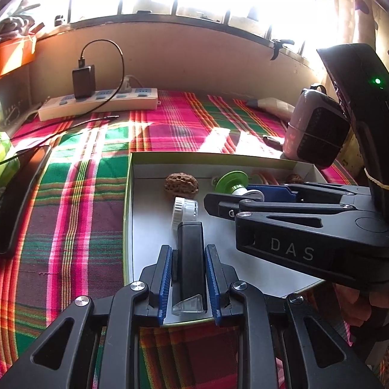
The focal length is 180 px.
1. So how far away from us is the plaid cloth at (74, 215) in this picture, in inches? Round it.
Looks like 6 in.
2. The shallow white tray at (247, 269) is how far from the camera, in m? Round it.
Roughly 0.14 m from the viewpoint.
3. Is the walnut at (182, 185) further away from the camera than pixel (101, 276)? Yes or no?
yes
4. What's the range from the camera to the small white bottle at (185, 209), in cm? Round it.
It's 14 cm away.
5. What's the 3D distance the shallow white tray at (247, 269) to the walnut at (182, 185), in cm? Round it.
That's roughly 9 cm.
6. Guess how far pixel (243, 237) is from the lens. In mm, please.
Roughly 81 mm from the viewpoint.
